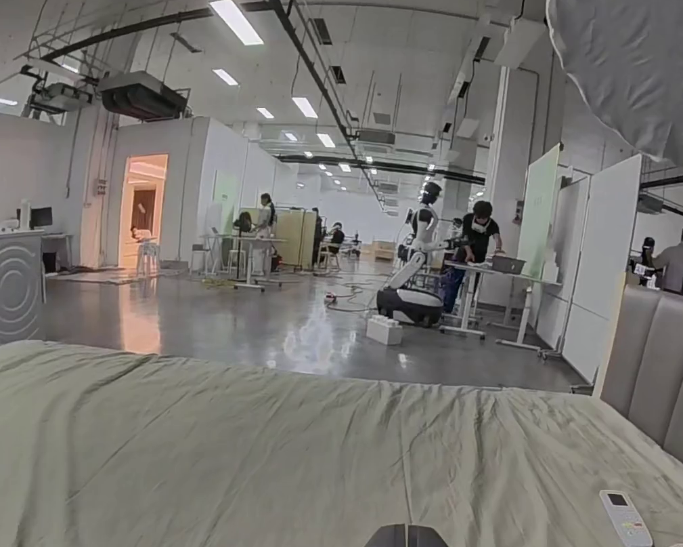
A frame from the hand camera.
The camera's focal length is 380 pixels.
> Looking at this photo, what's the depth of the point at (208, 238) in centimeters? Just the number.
674
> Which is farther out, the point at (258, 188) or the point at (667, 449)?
point at (258, 188)
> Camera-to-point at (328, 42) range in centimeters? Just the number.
669
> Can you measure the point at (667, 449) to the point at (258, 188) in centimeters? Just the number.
762
